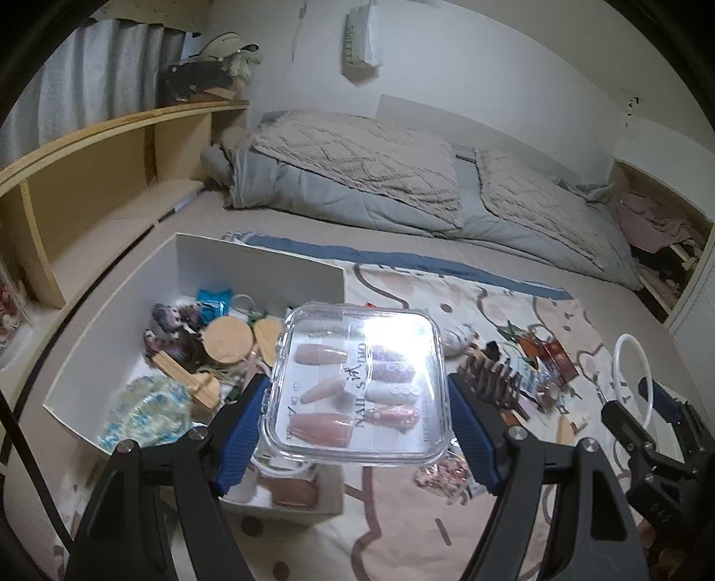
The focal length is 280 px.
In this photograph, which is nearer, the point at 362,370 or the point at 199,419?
the point at 362,370

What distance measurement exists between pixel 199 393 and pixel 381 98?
116.8 cm

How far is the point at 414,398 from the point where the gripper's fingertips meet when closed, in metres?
0.034

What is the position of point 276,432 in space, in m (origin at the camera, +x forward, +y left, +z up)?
(0.098, 0.031, -0.050)

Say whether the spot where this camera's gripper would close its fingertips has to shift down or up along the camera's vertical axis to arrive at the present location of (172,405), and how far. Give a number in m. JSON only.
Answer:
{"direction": "down", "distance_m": 0.054}

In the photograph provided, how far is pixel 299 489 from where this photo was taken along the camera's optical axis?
21.0 centimetres

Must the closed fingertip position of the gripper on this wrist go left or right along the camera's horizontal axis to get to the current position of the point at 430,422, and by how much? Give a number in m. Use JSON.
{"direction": "right", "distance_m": 0.032}

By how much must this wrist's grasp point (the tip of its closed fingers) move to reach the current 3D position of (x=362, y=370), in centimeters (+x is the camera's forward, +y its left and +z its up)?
(-1.8, -0.3, 0.8)

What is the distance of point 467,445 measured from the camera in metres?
0.082

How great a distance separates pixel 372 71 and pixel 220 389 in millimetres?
1189

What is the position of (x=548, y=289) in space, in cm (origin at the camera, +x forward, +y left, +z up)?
(65.8, -56.4, 5.1)

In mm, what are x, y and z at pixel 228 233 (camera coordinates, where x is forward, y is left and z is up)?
(590, 301, 174)

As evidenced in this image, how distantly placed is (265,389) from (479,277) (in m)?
0.607

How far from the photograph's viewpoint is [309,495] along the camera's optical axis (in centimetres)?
20.9

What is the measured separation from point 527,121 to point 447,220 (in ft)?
2.618

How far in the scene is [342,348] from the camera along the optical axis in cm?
11.6

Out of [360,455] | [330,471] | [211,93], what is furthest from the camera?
[211,93]

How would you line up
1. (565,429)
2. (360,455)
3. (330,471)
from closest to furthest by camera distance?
1. (360,455)
2. (330,471)
3. (565,429)

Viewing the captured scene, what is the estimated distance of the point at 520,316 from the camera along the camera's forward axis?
20.80 inches

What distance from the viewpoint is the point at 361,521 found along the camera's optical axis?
216 mm

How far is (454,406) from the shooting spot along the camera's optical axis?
97mm

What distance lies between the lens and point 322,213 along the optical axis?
73.5 centimetres

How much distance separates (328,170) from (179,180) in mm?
559

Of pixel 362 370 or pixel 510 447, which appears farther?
pixel 362 370

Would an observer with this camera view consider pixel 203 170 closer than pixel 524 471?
No

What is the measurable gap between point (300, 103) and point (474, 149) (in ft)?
2.507

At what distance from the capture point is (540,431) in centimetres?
31.9
